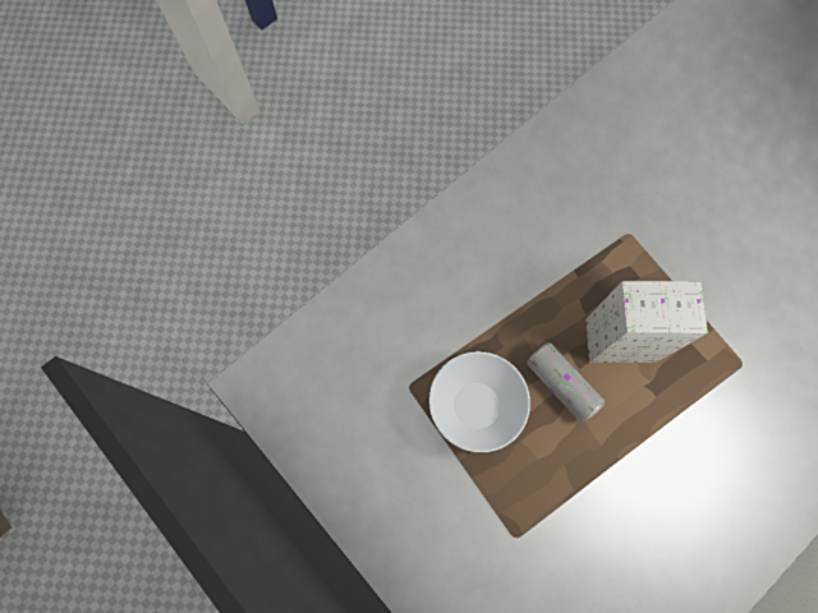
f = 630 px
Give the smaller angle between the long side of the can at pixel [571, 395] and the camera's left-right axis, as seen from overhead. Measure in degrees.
~50°
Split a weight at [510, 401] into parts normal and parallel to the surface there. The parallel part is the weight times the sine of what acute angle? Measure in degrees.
~50°
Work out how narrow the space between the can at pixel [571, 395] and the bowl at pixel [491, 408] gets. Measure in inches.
~1.5 in
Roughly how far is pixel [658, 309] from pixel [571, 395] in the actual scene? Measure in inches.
~8.1 in
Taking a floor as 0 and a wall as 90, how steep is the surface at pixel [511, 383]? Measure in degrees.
~54°
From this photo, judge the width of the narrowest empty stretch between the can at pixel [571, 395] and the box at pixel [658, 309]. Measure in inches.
~1.4 in
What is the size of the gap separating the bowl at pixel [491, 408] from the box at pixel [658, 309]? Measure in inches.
~5.1 in
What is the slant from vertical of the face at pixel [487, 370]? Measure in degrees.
~39°
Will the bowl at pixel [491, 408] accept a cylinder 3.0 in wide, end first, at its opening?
yes
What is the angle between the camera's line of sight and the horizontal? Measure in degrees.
~73°
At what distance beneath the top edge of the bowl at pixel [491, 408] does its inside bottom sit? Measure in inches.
~2.1 in
